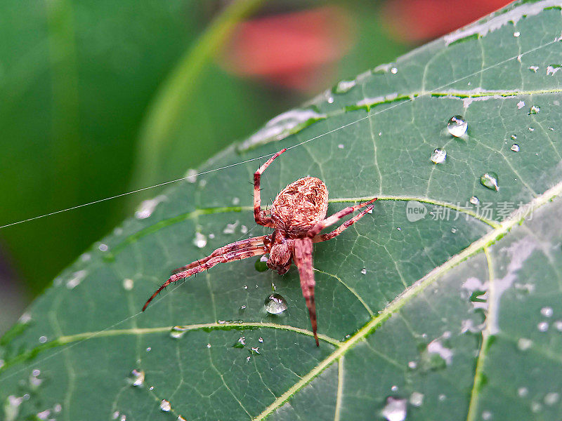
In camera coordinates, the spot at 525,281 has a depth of 4 centimeters.
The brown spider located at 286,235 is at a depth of 5 centimeters.
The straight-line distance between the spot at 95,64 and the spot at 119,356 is 3 centimeters.
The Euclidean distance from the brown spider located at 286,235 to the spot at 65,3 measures 3 centimeters.
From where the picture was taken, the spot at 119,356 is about 4 centimeters away.
